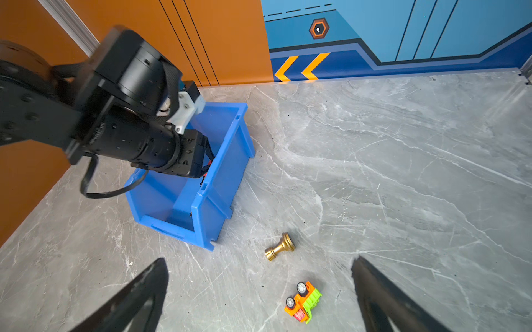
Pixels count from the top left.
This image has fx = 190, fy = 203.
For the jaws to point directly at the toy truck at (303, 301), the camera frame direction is down.
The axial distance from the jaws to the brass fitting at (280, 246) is 144 millimeters.
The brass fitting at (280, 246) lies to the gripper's right.
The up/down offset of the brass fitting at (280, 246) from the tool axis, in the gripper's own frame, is 160 millimeters down.
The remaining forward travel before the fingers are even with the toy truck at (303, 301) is 78 millimeters.
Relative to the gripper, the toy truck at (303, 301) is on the right.
